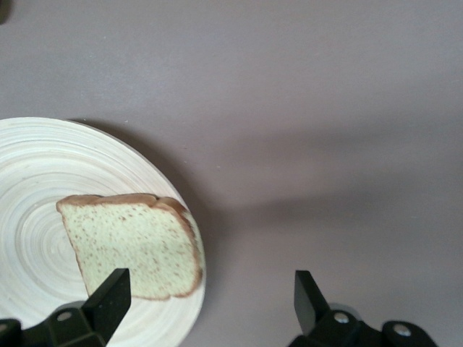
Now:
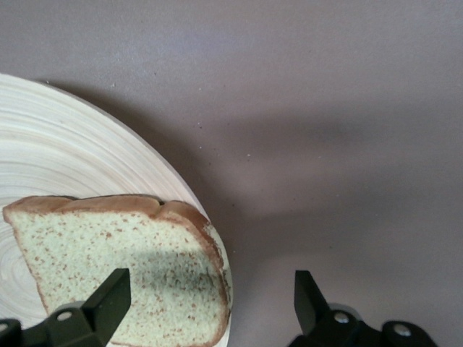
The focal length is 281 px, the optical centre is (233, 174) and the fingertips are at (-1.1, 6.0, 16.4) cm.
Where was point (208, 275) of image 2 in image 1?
[185, 244]
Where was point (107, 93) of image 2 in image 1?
[123, 126]
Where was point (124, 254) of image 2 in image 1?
[133, 231]
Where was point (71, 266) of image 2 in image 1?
[99, 241]
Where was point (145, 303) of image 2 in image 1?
[146, 265]
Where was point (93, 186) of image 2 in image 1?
[113, 188]
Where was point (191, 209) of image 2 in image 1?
[175, 202]
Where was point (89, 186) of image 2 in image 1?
[110, 188]
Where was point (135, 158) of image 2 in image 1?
[140, 170]
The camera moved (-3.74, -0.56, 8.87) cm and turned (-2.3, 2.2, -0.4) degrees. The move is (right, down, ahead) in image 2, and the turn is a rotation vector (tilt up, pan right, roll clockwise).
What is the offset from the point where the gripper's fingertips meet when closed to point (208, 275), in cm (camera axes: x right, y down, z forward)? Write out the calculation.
In image 1: (185, 244)
Lens distortion: small
With the camera's turn undone = (185, 244) rotated by (2.3, -2.2, 0.4) degrees = (174, 232)
Parallax in y = 232 - 275 = -43 px
Pixels from centre = 232 - 174 = 58 px
Depth = (focal length × move down - pixels from centre × move ahead) / parallax = (281 × (-0.56) - 58 × 8.87) / (-43) = (-157.36 - 514.46) / (-43) = -671.82 / (-43) = 15.6 cm
Right of the camera = (x - centre x) × depth / focal length = (208 - 233) × 15.6 / 281 = -1.4 cm
Down from the camera = (y - centre y) × depth / focal length = (275 - 174) × 15.6 / 281 = 5.6 cm
From the fingertips = (right, down, depth) - fingertips = (-1.4, 5.6, 15.6) - (-1.1, 6.0, 16.4) = (-0.3, -0.4, -0.8) cm
Would closing now pinch that exact spot? yes
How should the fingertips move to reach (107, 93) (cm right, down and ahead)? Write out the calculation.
In image 1: (123, 126)
Lens distortion: small
With the camera's turn undone = (123, 126) rotated by (2.3, -2.2, 0.4) degrees = (110, 113)
Parallax in y = 113 - 93 = 20 px
Pixels from centre = 113 - 174 = -61 px
Depth = (focal length × move down - pixels from centre × move ahead) / parallax = (281 × (-0.56) - (-61) × 8.87) / 20 = (-157.36 - (-541.07)) / 20 = 383.71 / 20 = 19.2 cm
Right of the camera = (x - centre x) × depth / focal length = (107 - 233) × 19.2 / 281 = -8.6 cm
Down from the camera = (y - centre y) × depth / focal length = (93 - 174) × 19.2 / 281 = -5.5 cm
From the fingertips = (right, down, depth) - fingertips = (-8.6, -5.5, 19.2) - (-1.1, 6.0, 16.4) = (-7.5, -11.5, 2.8) cm
Would closing now pinch that exact spot? no
